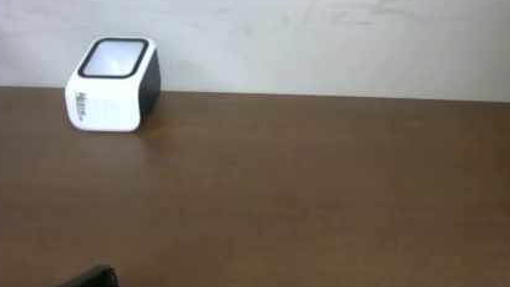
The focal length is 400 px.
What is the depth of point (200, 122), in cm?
54.0
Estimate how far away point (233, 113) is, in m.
0.57
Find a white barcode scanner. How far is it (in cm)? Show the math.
Location: (113, 87)
Edges: (68, 84), (159, 84)
Size in the image = 159 - 68 = 91 px
Physical size ≈ 11.6 cm
Depth = focal length * physical size / size in the image = 400 * 11.6 / 91 = 51.0 cm
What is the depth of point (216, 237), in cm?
34.9
